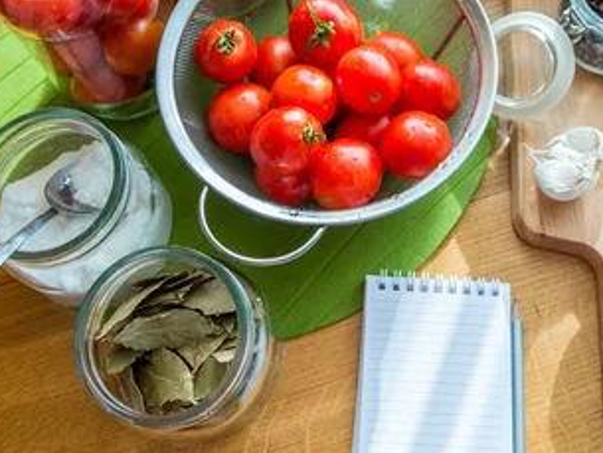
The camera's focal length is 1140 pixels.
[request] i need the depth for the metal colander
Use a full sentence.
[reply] Relative to the camera, the metal colander sits at a depth of 75.0 cm.
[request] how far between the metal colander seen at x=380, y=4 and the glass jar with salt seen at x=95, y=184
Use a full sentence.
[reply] The segment joining the metal colander seen at x=380, y=4 and the glass jar with salt seen at x=95, y=184 has a length of 22.8 cm.
